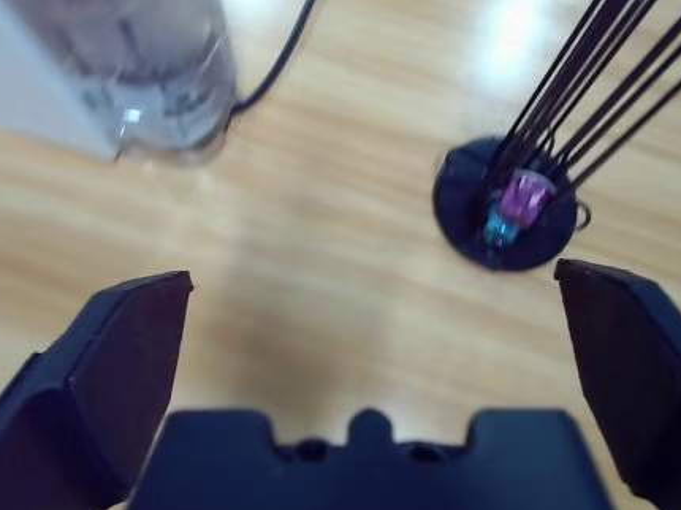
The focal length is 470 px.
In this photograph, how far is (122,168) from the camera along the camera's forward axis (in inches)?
14.12

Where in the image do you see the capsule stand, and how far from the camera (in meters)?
(513,206), 0.288 meters

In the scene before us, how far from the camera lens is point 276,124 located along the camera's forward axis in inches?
14.82

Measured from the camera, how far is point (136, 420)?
9.4 cm

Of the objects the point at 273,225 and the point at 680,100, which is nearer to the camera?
the point at 273,225

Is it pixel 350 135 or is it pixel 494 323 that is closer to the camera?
pixel 494 323

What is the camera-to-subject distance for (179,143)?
1.104 feet

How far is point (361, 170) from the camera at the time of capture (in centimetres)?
36.7

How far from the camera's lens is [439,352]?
1.064 feet

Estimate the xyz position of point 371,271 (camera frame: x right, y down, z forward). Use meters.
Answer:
(0.023, 0.012, 0.342)

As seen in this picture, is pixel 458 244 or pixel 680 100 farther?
pixel 680 100

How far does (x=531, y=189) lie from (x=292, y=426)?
0.214m

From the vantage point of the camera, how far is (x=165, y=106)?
0.982 feet

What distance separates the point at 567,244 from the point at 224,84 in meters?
0.275

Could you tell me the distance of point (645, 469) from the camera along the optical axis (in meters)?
0.079

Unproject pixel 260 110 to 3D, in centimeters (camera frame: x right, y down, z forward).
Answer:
(-6.1, -11.1, 38.0)

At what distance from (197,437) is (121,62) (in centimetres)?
25.1

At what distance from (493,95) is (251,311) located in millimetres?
261
